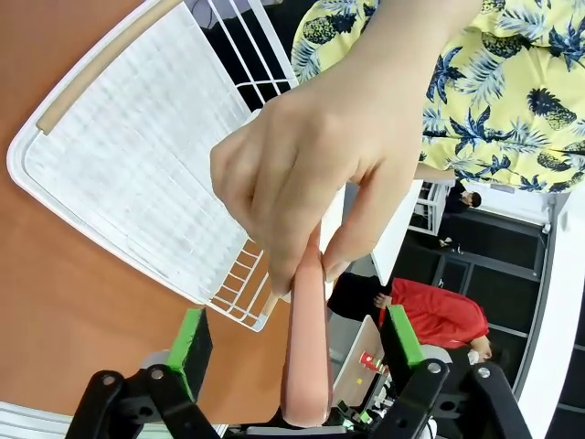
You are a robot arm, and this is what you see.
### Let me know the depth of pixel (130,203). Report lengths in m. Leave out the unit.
0.410

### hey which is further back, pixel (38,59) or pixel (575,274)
pixel (575,274)

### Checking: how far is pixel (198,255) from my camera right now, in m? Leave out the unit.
0.543

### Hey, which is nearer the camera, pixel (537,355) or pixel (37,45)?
pixel (37,45)

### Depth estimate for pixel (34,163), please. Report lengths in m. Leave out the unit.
0.282

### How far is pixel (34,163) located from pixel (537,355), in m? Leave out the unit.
4.783

